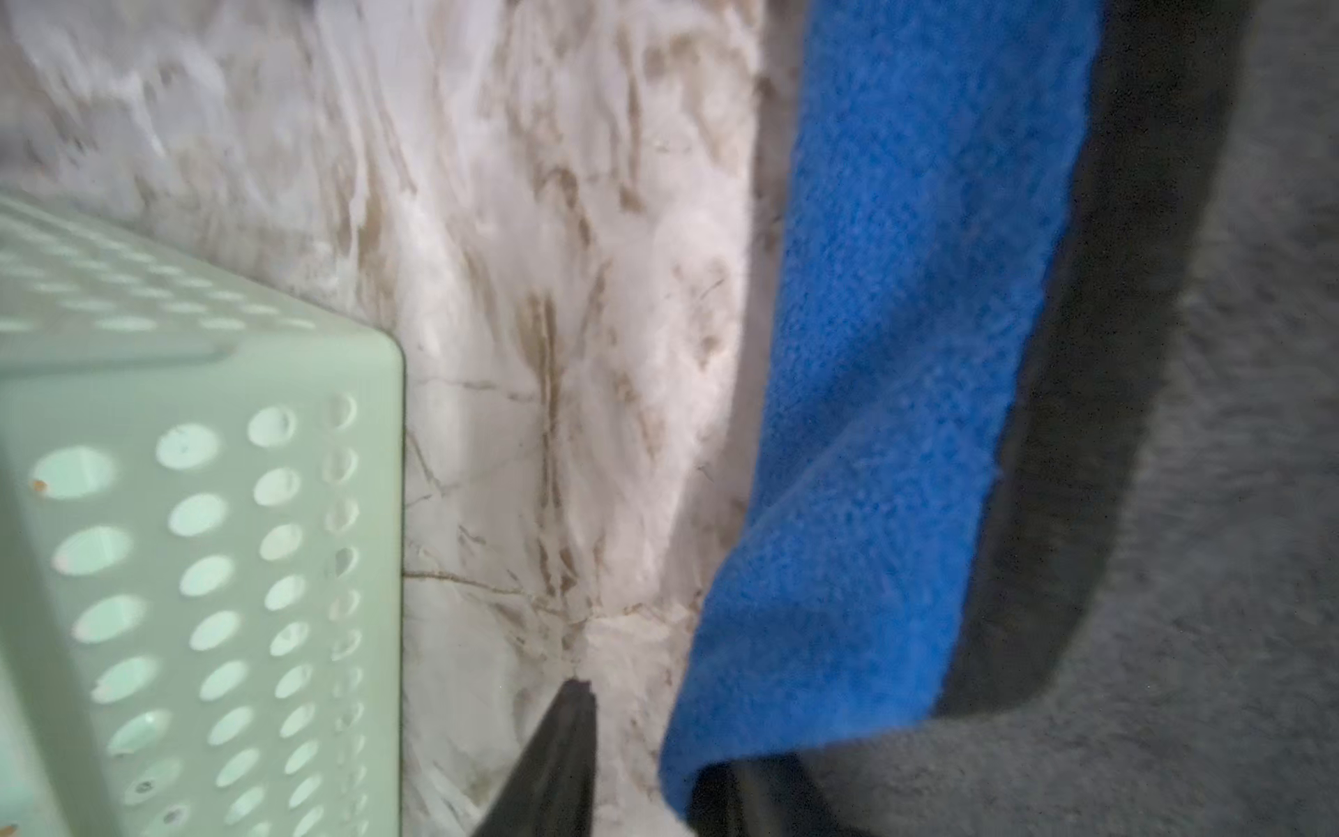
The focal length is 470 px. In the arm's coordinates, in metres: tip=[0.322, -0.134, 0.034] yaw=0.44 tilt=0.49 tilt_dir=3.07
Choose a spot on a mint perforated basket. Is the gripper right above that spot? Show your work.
Mint perforated basket: at (202, 408)
Spot straight below the gripper: (701, 628)
Offset right in the image ≈ -0.080 m
Offset up in the image ≈ 0.054 m
Image right, in the arm's axes = (cos(yaw), sin(yaw)) = (cos(0.44), sin(0.44)) = (0.905, 0.426)
Image up, in the arm's axes = (-sin(yaw), cos(yaw)) = (-0.426, 0.905)
Move = offset right × image right + offset up × image up = -0.080 × (0.905, 0.426) + 0.054 × (-0.426, 0.905) = (-0.095, 0.015) m
New position = tip + move = (0.322, -0.134) + (-0.095, 0.015) = (0.227, -0.119) m
Length of the move = √((-0.095)² + 0.015²) = 0.096 m
Lined up (within 0.02 m)? 0.096 ≥ 0.02, so no
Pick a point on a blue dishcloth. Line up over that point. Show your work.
Blue dishcloth: at (946, 88)
Spot straight below the gripper: (701, 628)
Offset right in the image ≈ 0.038 m
Offset up in the image ≈ 0.100 m
Image right, in the arm's axes = (cos(yaw), sin(yaw)) = (cos(0.44), sin(0.44)) = (0.905, 0.426)
Image up, in the arm's axes = (-sin(yaw), cos(yaw)) = (-0.426, 0.905)
Move = offset right × image right + offset up × image up = 0.038 × (0.905, 0.426) + 0.100 × (-0.426, 0.905) = (-0.008, 0.107) m
New position = tip + move = (0.322, -0.134) + (-0.008, 0.107) = (0.314, -0.027) m
Length of the move = √((-0.008)² + 0.107²) = 0.107 m
Lined up before moving (within 0.02 m)? 0.107 ≥ 0.02, so no
